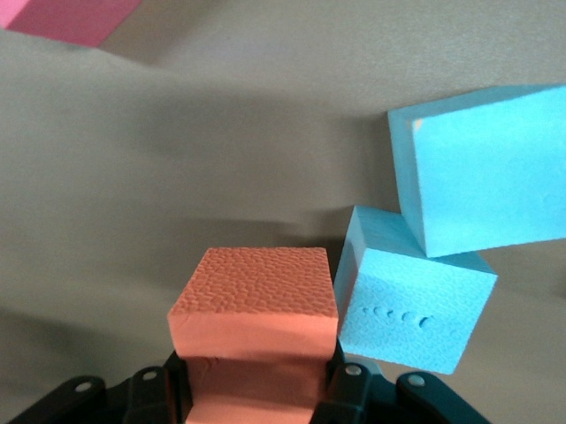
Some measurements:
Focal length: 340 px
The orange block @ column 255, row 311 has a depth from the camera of 0.12 m.
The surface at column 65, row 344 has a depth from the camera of 0.27 m.
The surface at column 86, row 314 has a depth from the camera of 0.26 m.
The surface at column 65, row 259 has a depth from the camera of 0.24 m.
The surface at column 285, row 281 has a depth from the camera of 0.14 m.
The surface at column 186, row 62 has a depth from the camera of 0.19 m.
